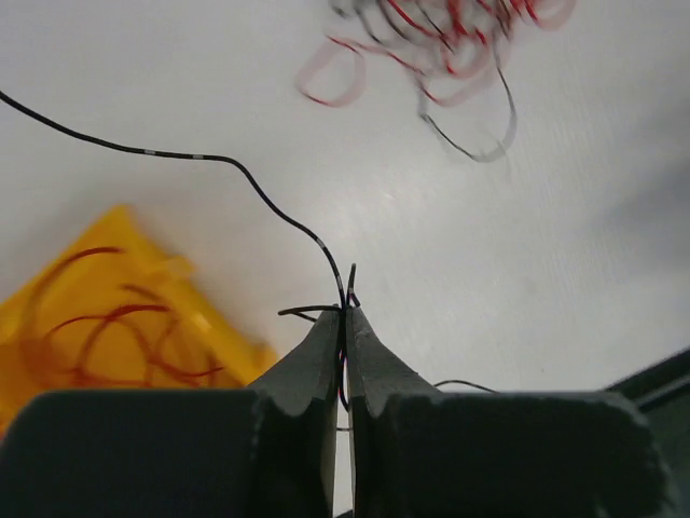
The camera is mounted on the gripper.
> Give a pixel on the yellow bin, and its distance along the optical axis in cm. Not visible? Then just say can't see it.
108,281, 28.0 cm
